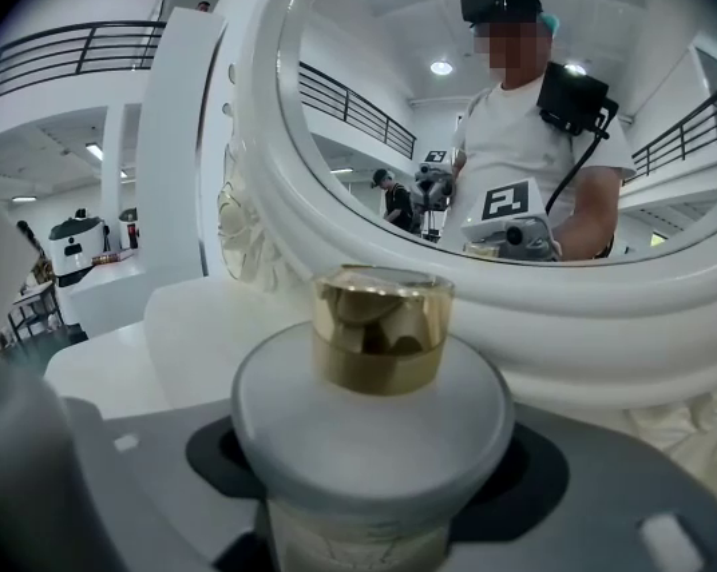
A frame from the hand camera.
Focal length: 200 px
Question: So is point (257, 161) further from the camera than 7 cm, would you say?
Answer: Yes.

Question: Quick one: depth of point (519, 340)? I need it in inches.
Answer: Approximately 2.6 in.

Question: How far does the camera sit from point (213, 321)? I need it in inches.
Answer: Approximately 8.2 in.

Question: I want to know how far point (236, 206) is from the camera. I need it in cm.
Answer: Approximately 23.0 cm.

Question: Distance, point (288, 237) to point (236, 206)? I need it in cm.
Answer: Approximately 14.6 cm.

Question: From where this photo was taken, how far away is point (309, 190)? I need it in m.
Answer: Approximately 0.145 m.

